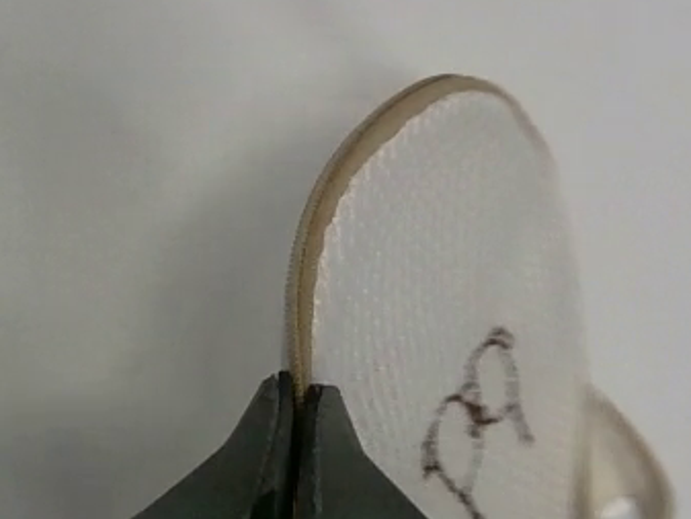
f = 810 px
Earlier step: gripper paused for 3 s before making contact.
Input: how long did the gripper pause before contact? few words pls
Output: 3 seconds
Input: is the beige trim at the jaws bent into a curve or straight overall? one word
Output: Curved
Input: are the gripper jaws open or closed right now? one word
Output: Closed
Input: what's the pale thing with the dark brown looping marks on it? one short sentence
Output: It's a piece of white, mesh-like fabric.
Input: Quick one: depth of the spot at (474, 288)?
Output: 0.205 m
